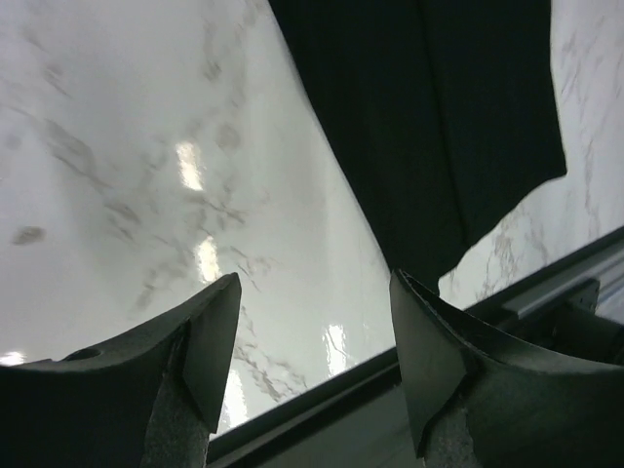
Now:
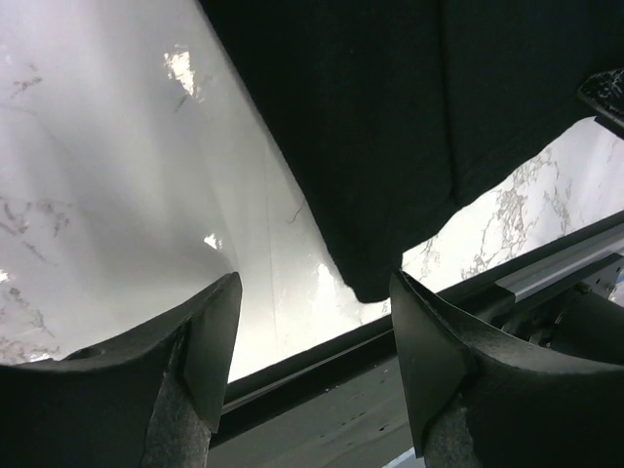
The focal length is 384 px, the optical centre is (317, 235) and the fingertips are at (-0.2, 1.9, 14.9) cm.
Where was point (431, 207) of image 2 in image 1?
[451, 249]
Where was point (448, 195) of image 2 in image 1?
[461, 241]
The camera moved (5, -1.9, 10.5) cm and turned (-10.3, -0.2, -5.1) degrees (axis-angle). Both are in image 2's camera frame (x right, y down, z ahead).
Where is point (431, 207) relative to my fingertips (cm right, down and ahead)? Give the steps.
Same point in image 1: (451, 249)
Lens distortion: small
Without the rotation = (451, 249) rotated by (10.3, 0.2, 5.1) degrees = (455, 192)
Parallax in x = 455 - 431 = 24 px
Pixels from centre = 455 - 317 = 138 px
Depth = (focal length * move right - pixels from centre * move ahead) / parallax = (384 * 5 - 138 * 10.5) / 24 = (1920 - 1449) / 24 = 471 / 24 = 19.6 cm
Right of the camera = (x - centre x) * depth / focal length = (431 - 317) * 19.6 / 384 = 5.8 cm
Down from the camera = (y - centre y) * depth / focal length = (207 - 235) * 19.6 / 384 = -1.4 cm
Offset = (right, down, depth) - fingertips = (5.8, -1.4, 19.6) - (-0.2, 1.9, 14.9) = (6.0, -3.3, 4.7) cm
Would the fingertips close on that exact spot? no
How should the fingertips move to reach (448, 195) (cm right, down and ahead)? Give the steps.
Same point in image 1: (461, 241)
Lens distortion: small
Without the rotation = (461, 241) rotated by (10.3, 0.2, 5.1) degrees = (466, 185)
Parallax in x = 466 - 448 = 18 px
Pixels from centre = 466 - 317 = 149 px
Depth = (focal length * move right - pixels from centre * move ahead) / parallax = (384 * 5 - 149 * 10.5) / 18 = (1920 - 1564.5) / 18 = 355.5 / 18 = 19.8 cm
Right of the camera = (x - centre x) * depth / focal length = (448 - 317) * 19.8 / 384 = 6.8 cm
Down from the camera = (y - centre y) * depth / focal length = (195 - 235) * 19.8 / 384 = -2.1 cm
Offset = (right, down, depth) - fingertips = (6.8, -2.1, 19.8) - (-0.2, 1.9, 14.9) = (7.0, -4.0, 4.9) cm
Would the fingertips close on that exact spot? no
